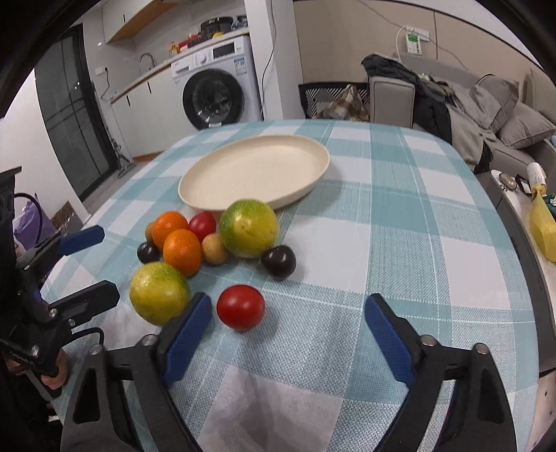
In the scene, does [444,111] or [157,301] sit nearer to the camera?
[157,301]

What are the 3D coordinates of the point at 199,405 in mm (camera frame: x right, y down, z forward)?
(-59, 109, 100)

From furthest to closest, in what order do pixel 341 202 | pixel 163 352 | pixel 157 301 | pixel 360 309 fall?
pixel 341 202 > pixel 360 309 > pixel 157 301 > pixel 163 352

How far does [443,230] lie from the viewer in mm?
176

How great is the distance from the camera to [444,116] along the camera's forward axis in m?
0.620

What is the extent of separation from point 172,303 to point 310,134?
0.377 m

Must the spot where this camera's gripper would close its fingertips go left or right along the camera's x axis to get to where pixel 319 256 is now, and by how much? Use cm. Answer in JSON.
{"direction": "right", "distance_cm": 2.5}

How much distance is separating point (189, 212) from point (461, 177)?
0.400 m

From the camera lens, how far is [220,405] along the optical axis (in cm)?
10.1

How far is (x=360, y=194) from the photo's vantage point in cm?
22.8

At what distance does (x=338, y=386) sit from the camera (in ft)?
0.344

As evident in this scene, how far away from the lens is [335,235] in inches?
7.47

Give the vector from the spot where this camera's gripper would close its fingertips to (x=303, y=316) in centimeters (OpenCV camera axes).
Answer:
(0.9, 1.7, 1.3)

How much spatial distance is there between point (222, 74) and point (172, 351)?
4.483ft

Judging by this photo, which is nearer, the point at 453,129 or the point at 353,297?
the point at 353,297

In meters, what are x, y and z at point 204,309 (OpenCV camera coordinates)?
(-0.047, 0.038, 0.108)

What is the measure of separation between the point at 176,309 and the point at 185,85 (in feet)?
4.977

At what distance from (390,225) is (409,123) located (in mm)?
855

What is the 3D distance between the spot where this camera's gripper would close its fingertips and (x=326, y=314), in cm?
3.2

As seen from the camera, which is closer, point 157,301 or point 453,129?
point 157,301

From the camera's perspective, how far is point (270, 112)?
44.58 inches

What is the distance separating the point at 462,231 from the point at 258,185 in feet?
0.806

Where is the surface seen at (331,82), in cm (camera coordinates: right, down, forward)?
(31.9, -117.0, 123.9)

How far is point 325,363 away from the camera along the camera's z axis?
11.7 centimetres

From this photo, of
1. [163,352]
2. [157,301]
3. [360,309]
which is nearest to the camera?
[163,352]

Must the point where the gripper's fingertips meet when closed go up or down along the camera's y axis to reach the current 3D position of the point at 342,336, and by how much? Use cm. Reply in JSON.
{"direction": "down", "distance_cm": 2.7}

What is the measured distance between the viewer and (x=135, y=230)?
24.0cm
